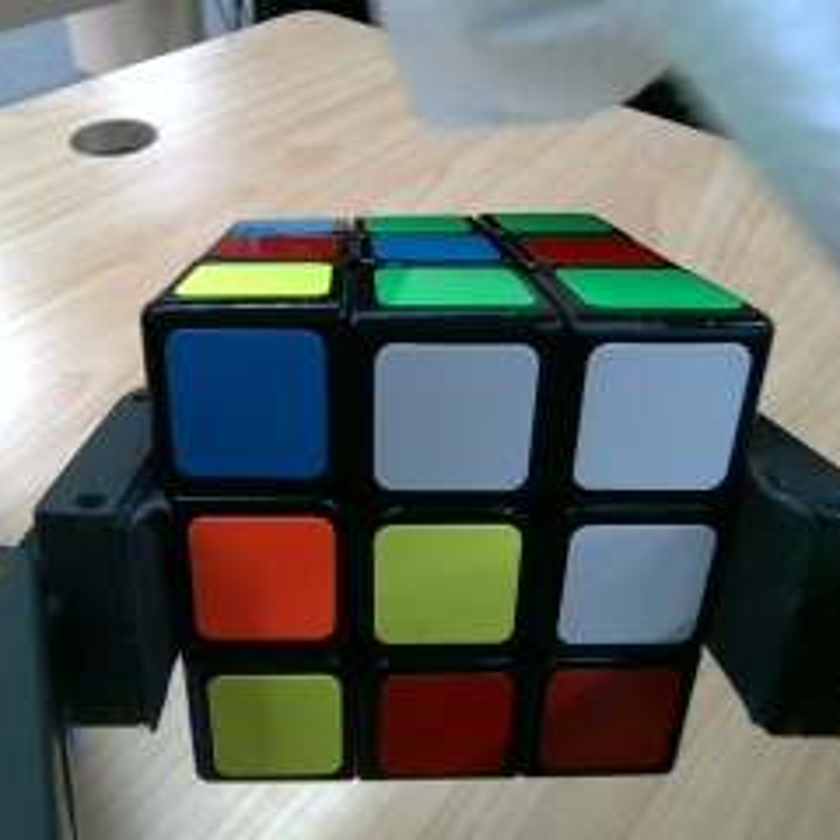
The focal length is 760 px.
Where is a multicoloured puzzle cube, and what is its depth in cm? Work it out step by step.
Location: (456, 386)
Edge pixels: (172, 500), (732, 490)
Apparent size = sqrt((732 - 172)^2 + (500 - 490)^2) = 560 px
True size: about 5.9 cm
Depth = focal length * true size / apparent size = 760 * 5.9 / 560 = 8.0 cm
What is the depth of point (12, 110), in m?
0.463
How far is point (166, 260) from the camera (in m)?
0.347
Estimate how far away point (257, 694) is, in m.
0.087
